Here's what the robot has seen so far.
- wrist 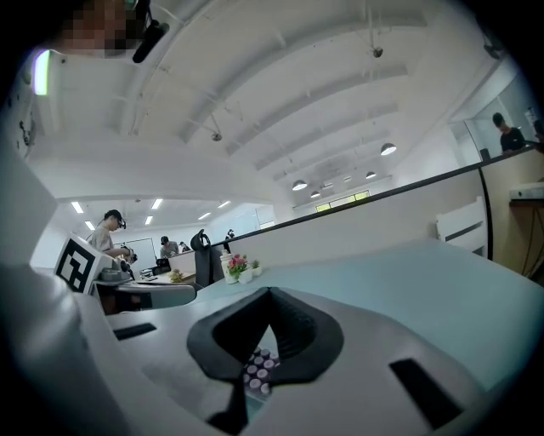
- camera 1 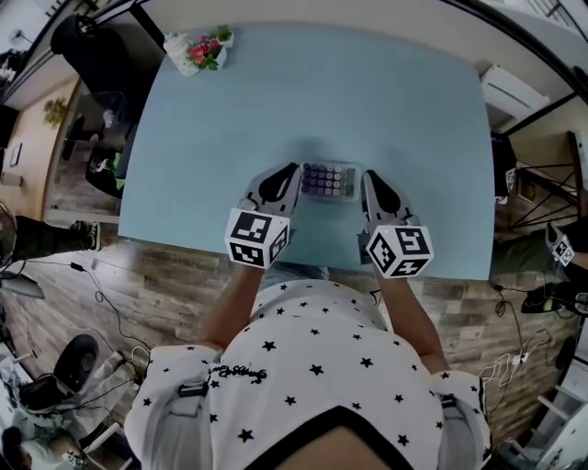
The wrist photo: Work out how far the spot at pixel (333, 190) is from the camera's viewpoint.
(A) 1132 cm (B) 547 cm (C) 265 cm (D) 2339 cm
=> B
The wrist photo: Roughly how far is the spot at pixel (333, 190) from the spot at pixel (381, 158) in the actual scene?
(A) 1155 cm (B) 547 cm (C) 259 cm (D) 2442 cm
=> C
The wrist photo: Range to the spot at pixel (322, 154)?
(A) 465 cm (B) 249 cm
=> A
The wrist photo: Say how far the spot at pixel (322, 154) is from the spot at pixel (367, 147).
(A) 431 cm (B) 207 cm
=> B
